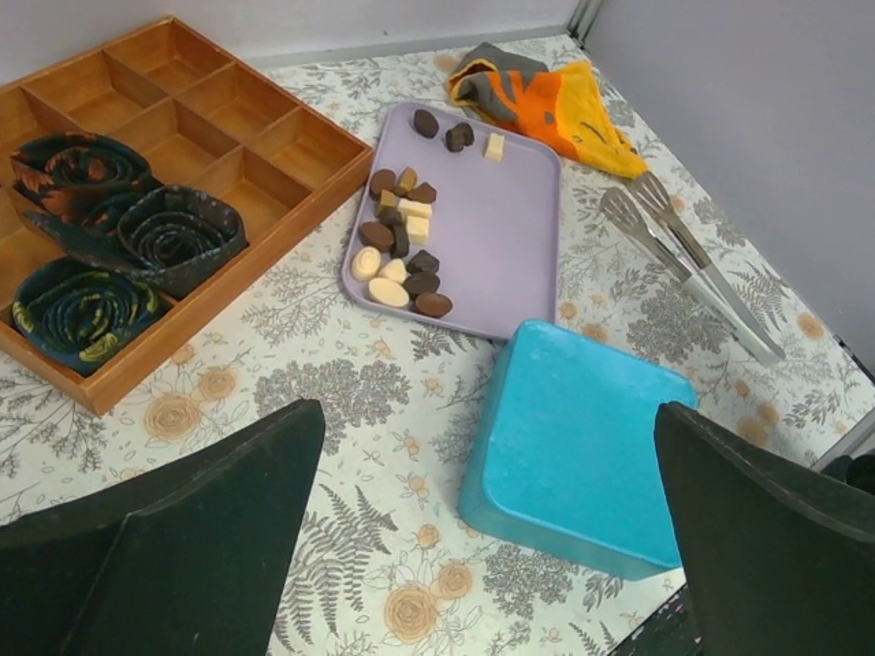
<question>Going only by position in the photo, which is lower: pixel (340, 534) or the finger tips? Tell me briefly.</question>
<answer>In the photo, pixel (340, 534) appears lower than the finger tips.</answer>
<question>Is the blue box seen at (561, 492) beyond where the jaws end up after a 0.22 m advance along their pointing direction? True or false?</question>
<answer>False.</answer>
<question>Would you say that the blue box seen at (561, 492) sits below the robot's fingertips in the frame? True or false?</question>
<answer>True.</answer>
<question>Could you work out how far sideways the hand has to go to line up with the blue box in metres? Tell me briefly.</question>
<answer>Looks like 0.051 m right.</answer>
